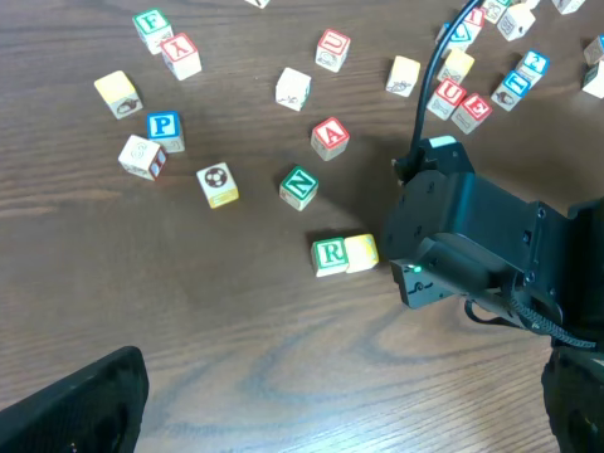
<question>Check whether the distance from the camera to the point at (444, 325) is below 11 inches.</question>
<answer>Nope.</answer>
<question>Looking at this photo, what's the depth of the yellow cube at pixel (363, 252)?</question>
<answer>Looks like 15.6 inches.</answer>
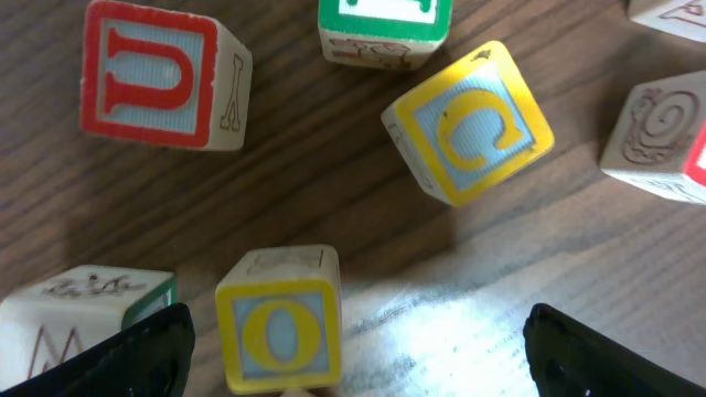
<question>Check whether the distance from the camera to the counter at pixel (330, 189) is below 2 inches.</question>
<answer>Nope.</answer>
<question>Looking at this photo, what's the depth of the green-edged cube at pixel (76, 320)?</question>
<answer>Looks like 3.4 inches.</answer>
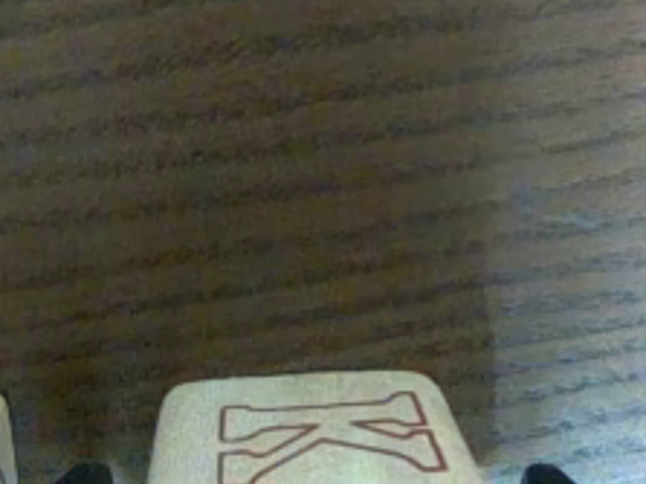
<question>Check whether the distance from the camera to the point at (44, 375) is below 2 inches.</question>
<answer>Nope.</answer>
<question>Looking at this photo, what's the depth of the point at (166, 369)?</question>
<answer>Looks like 4.0 inches.</answer>
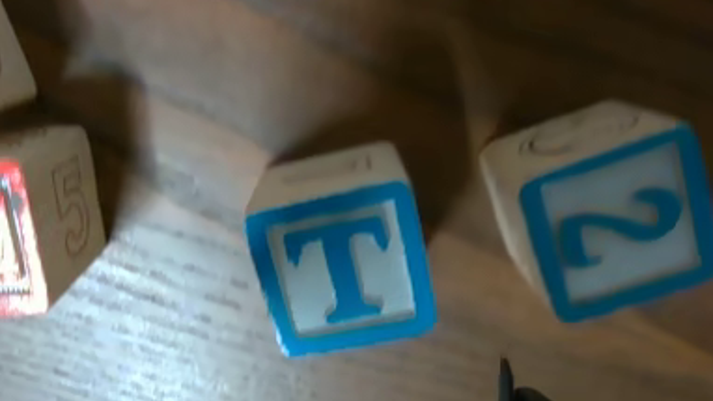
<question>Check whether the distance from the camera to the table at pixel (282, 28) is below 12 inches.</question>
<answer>Yep.</answer>
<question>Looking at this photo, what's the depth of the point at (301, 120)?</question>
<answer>Looks like 5.2 inches.</answer>
